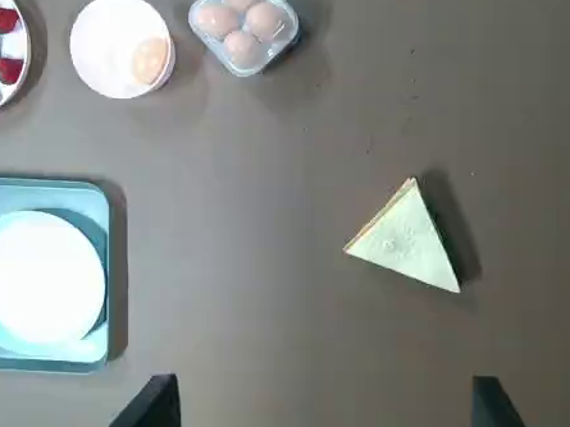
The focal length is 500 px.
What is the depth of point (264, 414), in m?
0.651
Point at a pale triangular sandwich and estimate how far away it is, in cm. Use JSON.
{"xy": [401, 242], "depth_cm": 57.8}
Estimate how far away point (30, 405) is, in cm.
65.5
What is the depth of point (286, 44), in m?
0.574
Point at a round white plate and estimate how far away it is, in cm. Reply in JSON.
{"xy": [31, 271], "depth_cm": 62.5}
